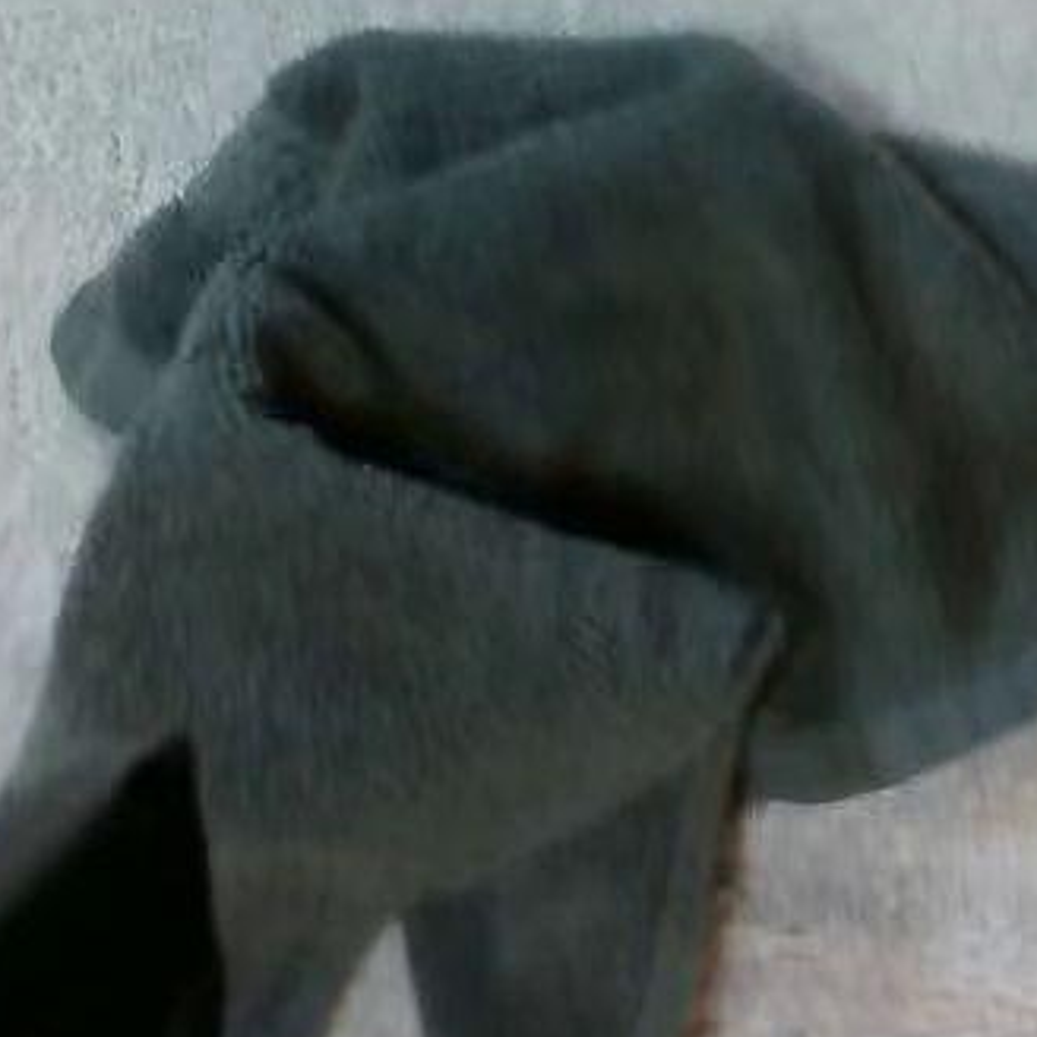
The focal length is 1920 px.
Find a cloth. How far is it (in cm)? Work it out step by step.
Location: (624, 434)
Opposite edges: (255, 118), (875, 785)
Size in pixels = √((875 − 255)² + (785 − 118)²) = 911 px
Real size ≈ 17.5 cm
Distance = focal length × real size ÷ size in pixels = 1920 × 17.5 ÷ 911 = 36.9 cm
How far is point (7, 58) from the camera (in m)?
0.42
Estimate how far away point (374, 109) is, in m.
0.36
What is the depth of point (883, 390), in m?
0.34
